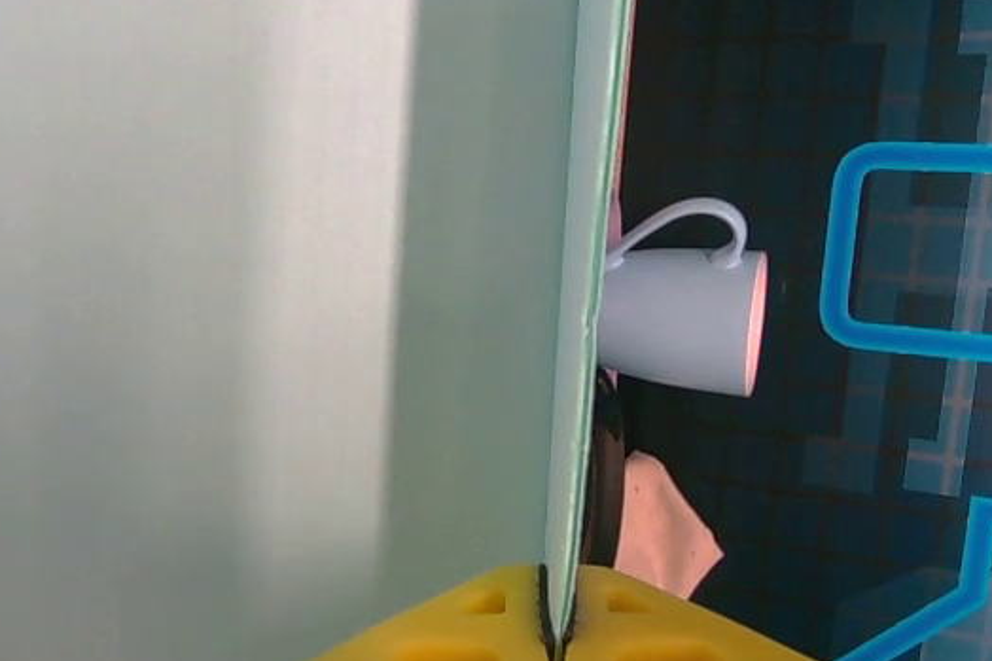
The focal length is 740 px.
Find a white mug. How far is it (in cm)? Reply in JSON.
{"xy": [682, 313], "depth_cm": 40.0}
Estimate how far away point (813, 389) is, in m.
0.49
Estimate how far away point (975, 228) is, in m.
0.46
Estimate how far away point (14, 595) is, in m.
0.11
